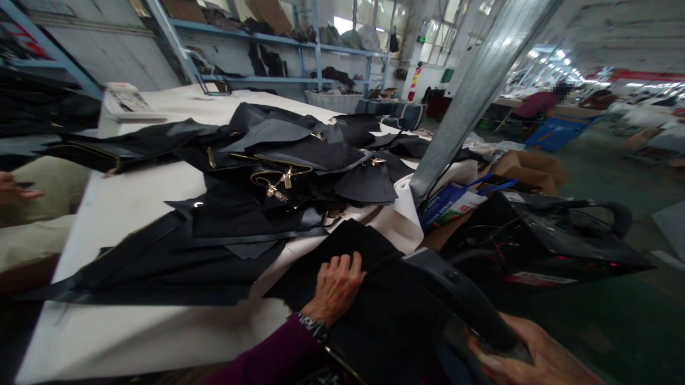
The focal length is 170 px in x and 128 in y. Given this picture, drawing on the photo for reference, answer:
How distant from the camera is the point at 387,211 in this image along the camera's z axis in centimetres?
40.1

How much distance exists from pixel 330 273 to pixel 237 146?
46.1 centimetres

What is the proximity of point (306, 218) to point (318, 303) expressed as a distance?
0.195 metres

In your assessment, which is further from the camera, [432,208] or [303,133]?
[432,208]

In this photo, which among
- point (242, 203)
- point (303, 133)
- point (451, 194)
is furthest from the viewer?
point (451, 194)

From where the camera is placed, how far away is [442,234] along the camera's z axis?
795 millimetres

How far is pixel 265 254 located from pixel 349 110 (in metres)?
3.870

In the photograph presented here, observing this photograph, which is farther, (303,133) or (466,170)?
(466,170)

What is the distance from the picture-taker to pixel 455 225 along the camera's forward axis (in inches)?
31.73

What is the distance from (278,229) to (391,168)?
44.1 cm

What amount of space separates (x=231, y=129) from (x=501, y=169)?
78.73 inches

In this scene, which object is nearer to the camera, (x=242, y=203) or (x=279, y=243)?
(x=279, y=243)

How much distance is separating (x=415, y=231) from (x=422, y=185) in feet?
0.515

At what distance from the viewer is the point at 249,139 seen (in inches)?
20.14

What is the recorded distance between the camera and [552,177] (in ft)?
3.791

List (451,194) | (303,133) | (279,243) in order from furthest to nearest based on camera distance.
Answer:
(451,194) > (303,133) > (279,243)

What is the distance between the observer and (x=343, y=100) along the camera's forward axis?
3140 mm

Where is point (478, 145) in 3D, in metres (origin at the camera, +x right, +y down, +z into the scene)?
(1.354, -0.620, 1.557)

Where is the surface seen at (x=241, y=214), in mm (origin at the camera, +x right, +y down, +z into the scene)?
(-203, 61, 373)

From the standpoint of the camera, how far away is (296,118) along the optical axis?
701 mm

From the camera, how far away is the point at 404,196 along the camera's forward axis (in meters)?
0.422

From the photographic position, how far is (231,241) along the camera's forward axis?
0.328 meters

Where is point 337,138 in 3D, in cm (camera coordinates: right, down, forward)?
(-1.2, -28.9, 70.2)
